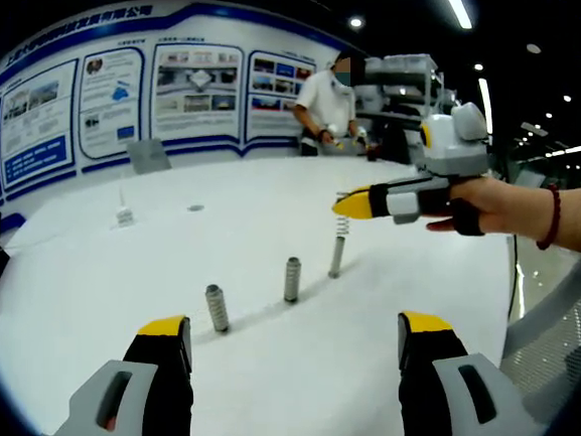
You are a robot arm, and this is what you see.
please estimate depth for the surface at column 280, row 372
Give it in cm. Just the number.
14.9
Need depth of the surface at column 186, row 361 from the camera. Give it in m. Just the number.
0.073
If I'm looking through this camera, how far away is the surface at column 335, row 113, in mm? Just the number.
1442
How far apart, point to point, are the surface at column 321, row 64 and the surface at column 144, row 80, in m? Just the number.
2.220
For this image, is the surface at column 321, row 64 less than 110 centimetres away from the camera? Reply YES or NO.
NO
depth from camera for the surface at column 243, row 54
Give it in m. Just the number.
1.764
